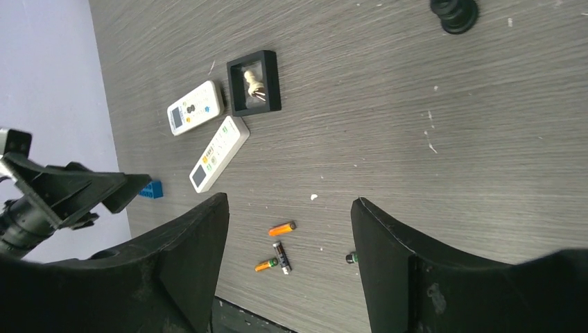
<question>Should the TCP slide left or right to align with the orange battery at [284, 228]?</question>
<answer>Left, I think.</answer>
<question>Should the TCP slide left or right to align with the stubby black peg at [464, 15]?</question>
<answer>Right, I think.</answer>
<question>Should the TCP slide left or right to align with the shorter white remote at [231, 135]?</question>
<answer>Left, I think.</answer>
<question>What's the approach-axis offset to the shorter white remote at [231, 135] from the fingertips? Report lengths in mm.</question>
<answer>Roughly 202 mm.</answer>
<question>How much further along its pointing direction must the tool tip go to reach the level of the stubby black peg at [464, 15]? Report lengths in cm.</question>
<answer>Looks like 13.7 cm.</answer>
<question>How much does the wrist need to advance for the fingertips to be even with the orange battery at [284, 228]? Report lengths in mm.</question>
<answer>About 98 mm, forward only.</answer>
